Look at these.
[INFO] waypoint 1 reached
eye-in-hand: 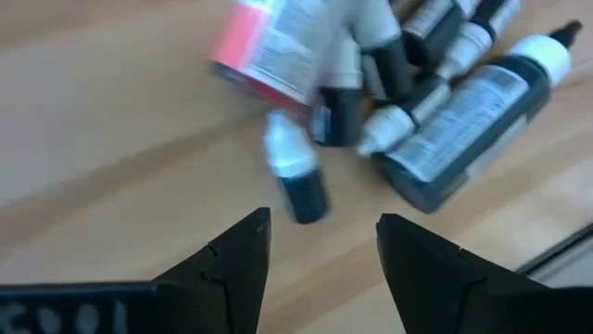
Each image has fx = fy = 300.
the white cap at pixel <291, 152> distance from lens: 11 centimeters
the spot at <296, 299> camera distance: 16 centimeters
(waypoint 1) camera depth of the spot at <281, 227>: 14 centimeters
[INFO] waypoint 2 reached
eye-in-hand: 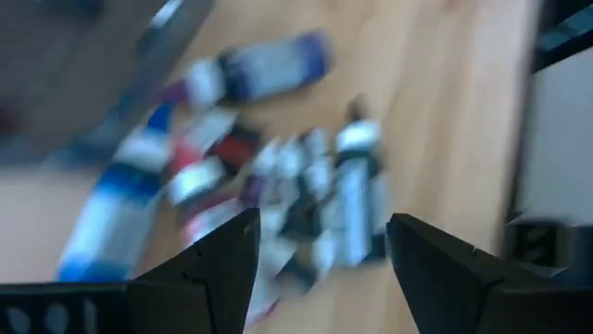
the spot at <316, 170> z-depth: 21 centimeters
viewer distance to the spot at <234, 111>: 21 centimeters
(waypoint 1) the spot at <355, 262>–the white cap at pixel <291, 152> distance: 9 centimeters
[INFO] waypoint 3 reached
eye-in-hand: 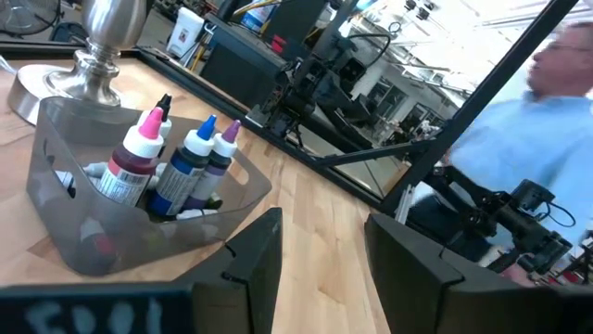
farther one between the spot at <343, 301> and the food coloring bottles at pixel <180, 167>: the spot at <343, 301>
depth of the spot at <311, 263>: 32 centimeters
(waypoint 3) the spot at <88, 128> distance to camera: 29 centimeters
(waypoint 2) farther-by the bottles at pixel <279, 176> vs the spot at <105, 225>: 5 centimeters
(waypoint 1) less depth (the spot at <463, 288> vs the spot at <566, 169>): the spot at <463, 288>
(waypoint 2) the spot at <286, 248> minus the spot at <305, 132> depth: -3 centimeters
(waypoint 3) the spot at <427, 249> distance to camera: 7 centimeters
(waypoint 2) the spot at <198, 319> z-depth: 5 centimeters
